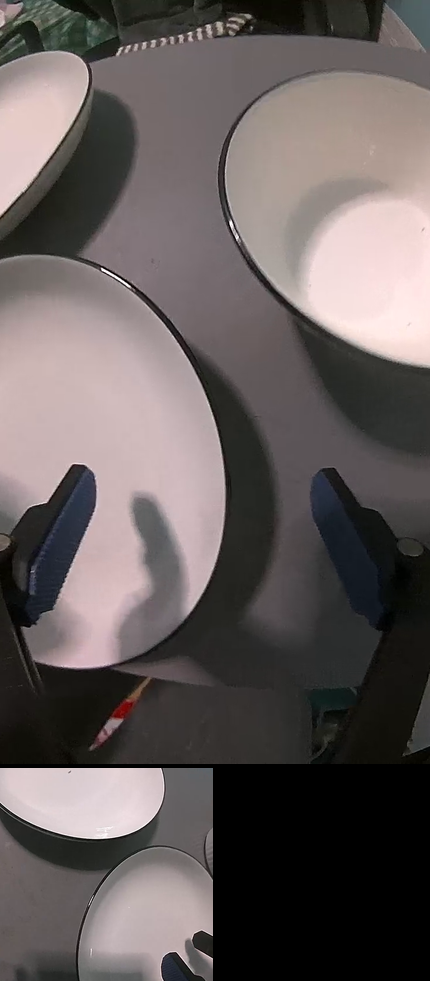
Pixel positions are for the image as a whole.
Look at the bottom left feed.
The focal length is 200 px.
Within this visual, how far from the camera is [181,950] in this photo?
0.202 metres

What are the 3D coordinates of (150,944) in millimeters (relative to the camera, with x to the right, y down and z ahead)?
(45, 66, 185)

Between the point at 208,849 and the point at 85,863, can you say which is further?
the point at 208,849

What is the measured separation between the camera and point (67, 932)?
0.159 metres

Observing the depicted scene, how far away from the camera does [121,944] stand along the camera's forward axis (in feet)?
0.557

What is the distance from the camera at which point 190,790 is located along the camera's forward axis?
264 mm

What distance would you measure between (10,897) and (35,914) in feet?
0.080

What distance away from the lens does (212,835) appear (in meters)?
0.243

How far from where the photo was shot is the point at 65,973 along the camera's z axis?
0.504 feet

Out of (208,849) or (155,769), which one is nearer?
(155,769)

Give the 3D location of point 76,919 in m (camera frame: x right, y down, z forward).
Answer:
(-0.025, 0.038, 0.164)

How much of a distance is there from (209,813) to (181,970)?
26.9 centimetres

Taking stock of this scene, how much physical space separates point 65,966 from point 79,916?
0.148 feet

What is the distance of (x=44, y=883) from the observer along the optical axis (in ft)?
0.518

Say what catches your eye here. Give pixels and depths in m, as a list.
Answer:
- grey tabletop (25,884): 0.151 m

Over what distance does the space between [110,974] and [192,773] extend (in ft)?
1.018

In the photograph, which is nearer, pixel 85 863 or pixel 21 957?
pixel 21 957

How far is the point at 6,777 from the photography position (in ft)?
0.424
